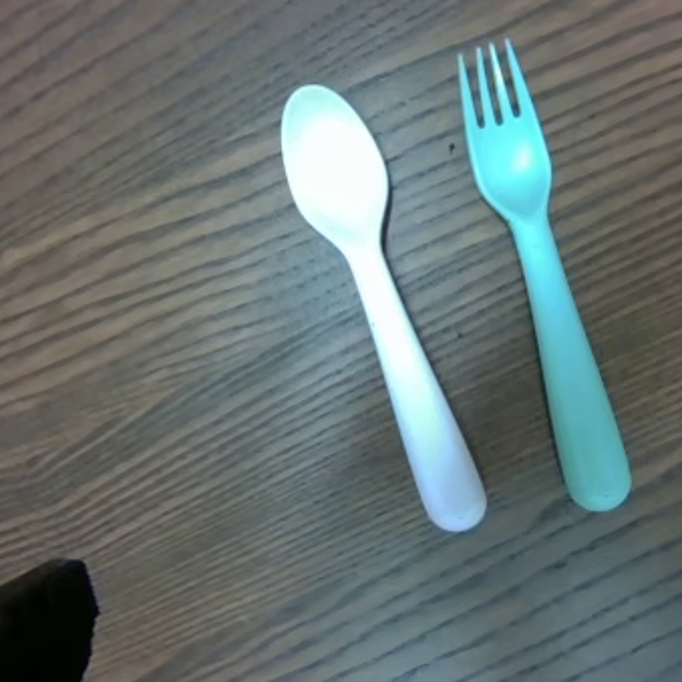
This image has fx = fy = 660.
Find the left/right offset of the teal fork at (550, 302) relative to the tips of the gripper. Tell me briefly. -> Close to 5.2 centimeters to the right.
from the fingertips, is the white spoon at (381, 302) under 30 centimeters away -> yes
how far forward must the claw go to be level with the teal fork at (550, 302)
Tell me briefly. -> 13.6 centimeters ahead.
